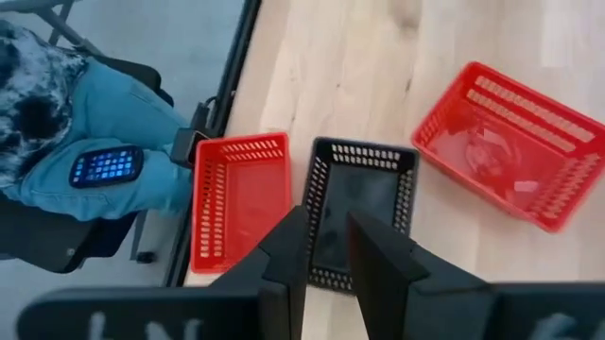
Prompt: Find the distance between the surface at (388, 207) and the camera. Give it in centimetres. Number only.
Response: 35.6

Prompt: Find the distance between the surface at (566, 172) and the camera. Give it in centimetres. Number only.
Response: 31.0

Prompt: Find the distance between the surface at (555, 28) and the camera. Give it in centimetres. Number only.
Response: 36.0

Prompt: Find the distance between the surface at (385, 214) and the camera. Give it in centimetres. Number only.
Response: 35.5

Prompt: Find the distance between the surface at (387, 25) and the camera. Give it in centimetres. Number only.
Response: 41.0

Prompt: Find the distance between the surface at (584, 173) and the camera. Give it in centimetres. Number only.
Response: 28.2

